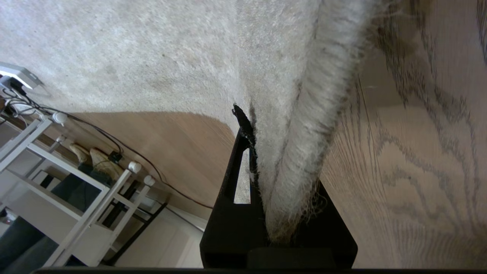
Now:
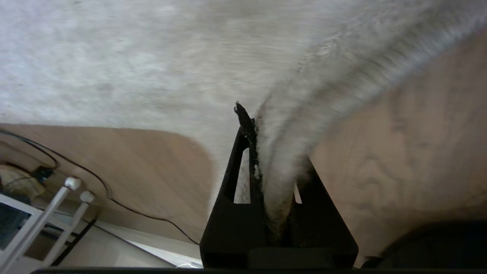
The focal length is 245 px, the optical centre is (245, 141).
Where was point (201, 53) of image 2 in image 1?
[153, 16]
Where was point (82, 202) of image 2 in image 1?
[145, 185]
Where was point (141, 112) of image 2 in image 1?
[144, 93]
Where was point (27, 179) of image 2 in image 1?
[108, 162]
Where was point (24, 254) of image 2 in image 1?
[99, 223]
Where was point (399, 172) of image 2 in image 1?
[438, 161]
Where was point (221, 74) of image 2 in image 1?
[180, 39]
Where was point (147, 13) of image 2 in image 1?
out of view
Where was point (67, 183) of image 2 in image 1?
[129, 166]
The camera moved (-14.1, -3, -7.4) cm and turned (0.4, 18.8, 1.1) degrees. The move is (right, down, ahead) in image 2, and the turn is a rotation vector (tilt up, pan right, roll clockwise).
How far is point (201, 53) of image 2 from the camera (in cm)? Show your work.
Match in image 1: (153, 16)
Lens distortion: small
Without the rotation = (153, 16) rotated by (-0.4, -18.8, -1.1) degrees = (41, -5)
Shift in x = 41 - 201 = -160 px
Pixels from centre = 41 - 245 = -204 px
Depth = (focal length * move right - pixels from centre * move ahead) / shift = (245 * (-14.1) - (-204) * (-7.4)) / (-160) = (-3454.5 - 1509.6) / (-160) = -4964.1 / (-160) = 31.0 cm
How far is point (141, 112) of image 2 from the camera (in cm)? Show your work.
Match in image 1: (144, 93)
Lens distortion: small
Without the rotation = (144, 93) rotated by (-0.4, -18.8, -1.1) degrees = (30, 87)
Shift in x = 30 - 141 = -111 px
Pixels from centre = 30 - 245 = -215 px
Depth = (focal length * move right - pixels from centre * move ahead) / shift = (245 * (-14.1) - (-215) * (-7.4)) / (-111) = (-3454.5 - 1591) / (-111) = -5045.5 / (-111) = 45.5 cm
